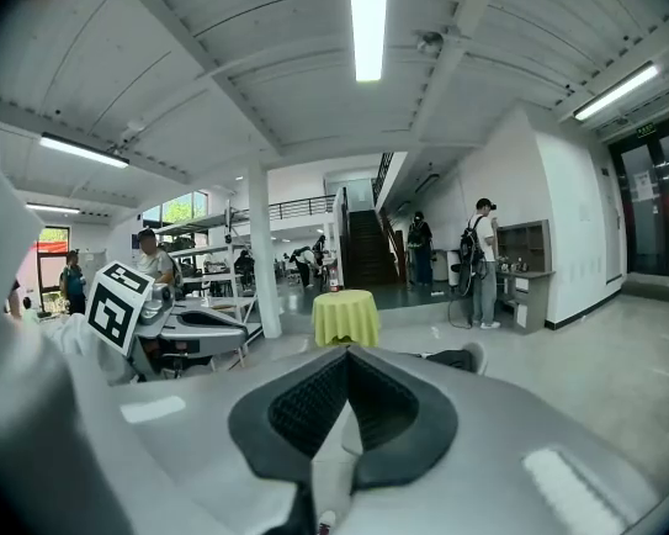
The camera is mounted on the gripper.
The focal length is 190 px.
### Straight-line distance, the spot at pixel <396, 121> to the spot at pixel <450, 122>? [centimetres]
approximately 80.4 cm

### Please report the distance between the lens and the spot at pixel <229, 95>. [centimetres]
approximately 124.8 cm

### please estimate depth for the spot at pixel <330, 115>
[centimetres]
approximately 191.1 cm

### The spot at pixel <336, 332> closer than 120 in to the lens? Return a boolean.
true

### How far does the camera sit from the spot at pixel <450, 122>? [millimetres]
approximately 1885 mm

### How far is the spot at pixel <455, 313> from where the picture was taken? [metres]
approximately 2.456 m

